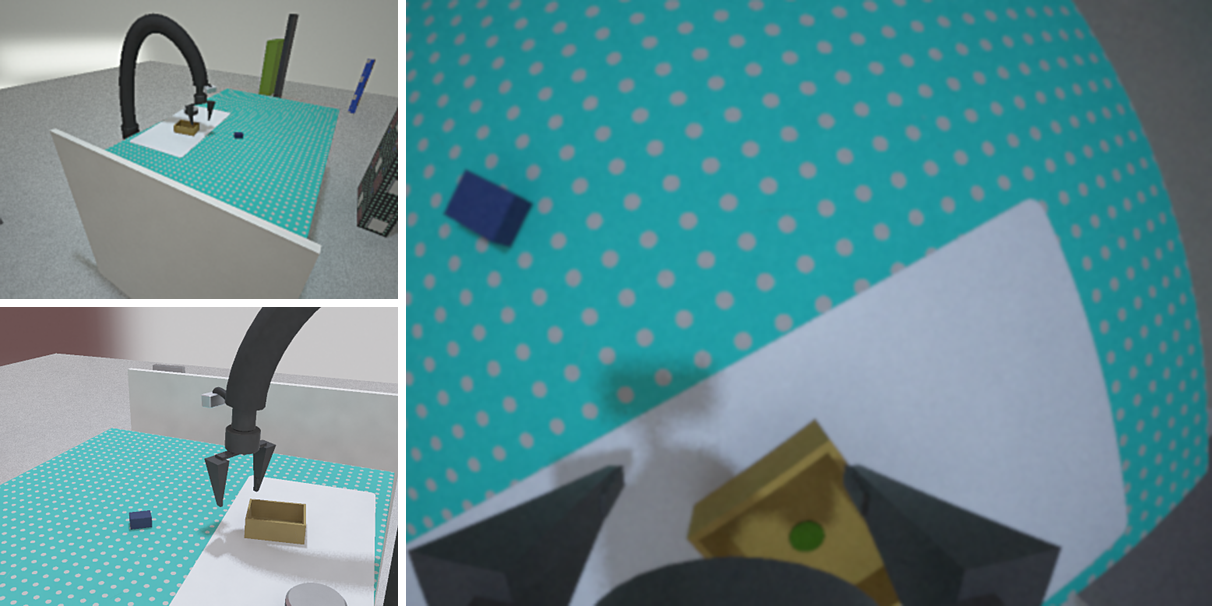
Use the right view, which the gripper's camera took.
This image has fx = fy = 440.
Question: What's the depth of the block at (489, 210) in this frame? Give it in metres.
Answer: Its depth is about 0.181 metres.

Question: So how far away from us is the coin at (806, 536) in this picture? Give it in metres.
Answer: That's 0.221 metres.

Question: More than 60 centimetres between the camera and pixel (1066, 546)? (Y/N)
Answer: N

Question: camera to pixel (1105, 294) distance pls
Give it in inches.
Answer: 10.5 inches.

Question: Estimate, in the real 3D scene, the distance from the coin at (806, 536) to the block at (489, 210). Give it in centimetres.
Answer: I get 25.2 centimetres.

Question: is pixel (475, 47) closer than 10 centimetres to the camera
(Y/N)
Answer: N

